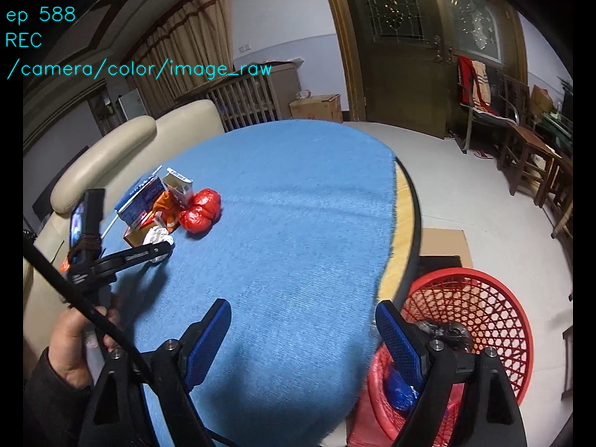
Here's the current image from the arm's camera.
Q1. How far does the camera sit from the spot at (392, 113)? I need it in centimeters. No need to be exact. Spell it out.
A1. One hundred eighty-seven centimetres.

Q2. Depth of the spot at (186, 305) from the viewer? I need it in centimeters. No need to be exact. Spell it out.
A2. Twenty-two centimetres.

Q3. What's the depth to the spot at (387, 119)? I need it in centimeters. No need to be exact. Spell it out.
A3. One hundred ninety-six centimetres.

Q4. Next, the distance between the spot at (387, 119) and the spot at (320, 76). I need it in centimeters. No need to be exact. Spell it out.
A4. Ninety-one centimetres.

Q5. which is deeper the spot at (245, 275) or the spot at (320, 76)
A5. The spot at (320, 76).

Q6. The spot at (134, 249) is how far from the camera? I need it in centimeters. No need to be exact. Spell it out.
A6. Eighteen centimetres.

